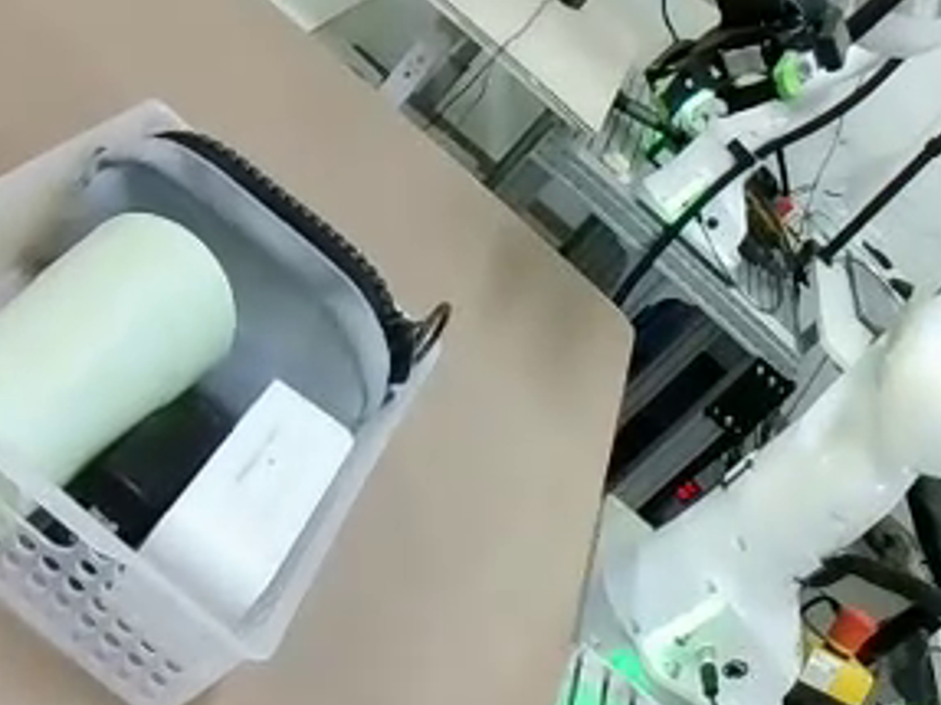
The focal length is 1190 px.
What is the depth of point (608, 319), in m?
1.044
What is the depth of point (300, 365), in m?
0.572
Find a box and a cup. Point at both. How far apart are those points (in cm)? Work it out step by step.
Box: at (240, 503), depth ~ 46.5 cm
Cup: at (86, 349), depth ~ 46.4 cm
Offset in the image plane ~ 8.8 cm
Depth offset = 46.5 - 46.4 = 0.1 cm
Total distance = sqrt(offset in the image plane**2 + depth offset**2) = sqrt(8.8**2 + 0.1**2) = 8.8 cm
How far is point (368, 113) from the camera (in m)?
1.001
